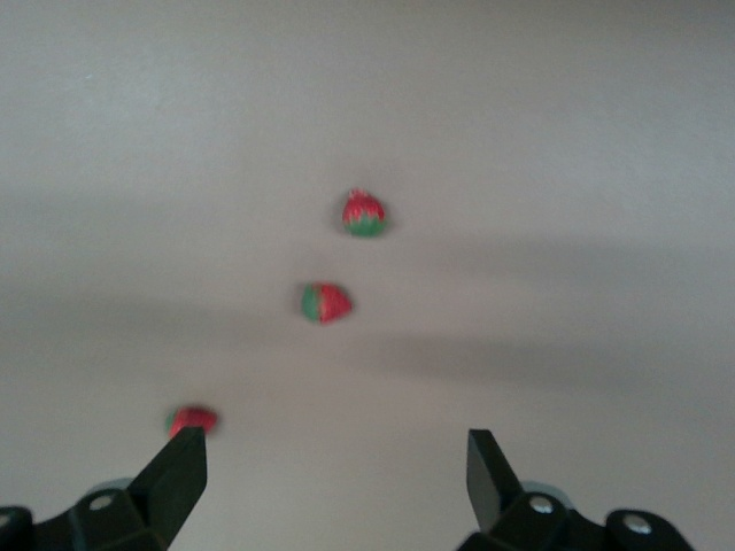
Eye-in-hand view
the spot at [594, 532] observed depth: 10.2 cm
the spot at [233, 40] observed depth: 31.5 cm
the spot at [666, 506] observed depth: 39.8 cm
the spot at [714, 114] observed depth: 32.2 cm
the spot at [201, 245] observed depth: 34.9 cm
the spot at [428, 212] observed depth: 34.1 cm
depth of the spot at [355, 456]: 39.1 cm
